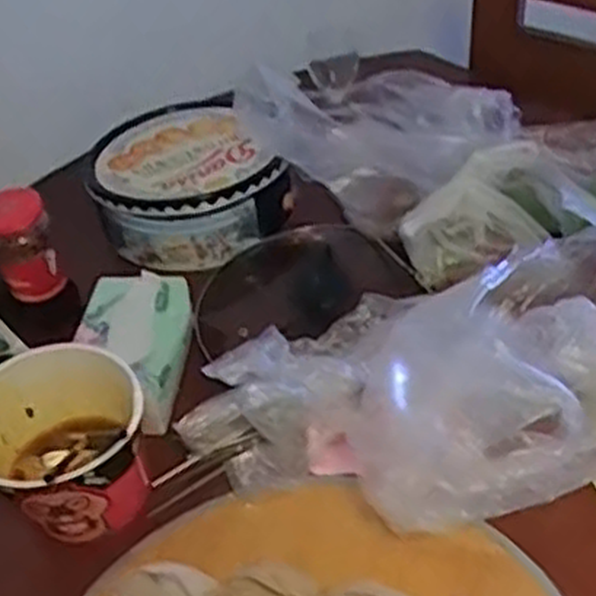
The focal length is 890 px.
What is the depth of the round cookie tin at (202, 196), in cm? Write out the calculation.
Endpoints: (85, 185), (292, 185)
True span ≈ 22.8 cm
Span in pixels = 292 − 85 = 207 px
Distance from the camera = focal length × true span ÷ span in pixels = 890 × 22.8 ÷ 207 = 98.0 cm
